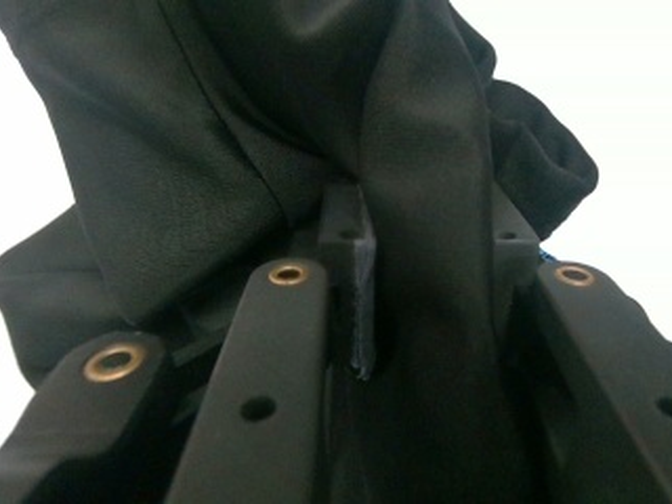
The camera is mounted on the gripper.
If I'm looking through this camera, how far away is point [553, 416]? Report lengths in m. 0.067 meters.
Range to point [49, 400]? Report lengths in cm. 6.1 centimeters.
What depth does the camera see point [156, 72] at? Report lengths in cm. 10.3 centimeters.
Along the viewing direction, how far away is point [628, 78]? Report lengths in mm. 208 millimeters.
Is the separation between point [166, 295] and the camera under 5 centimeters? No.
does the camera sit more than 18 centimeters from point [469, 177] No.
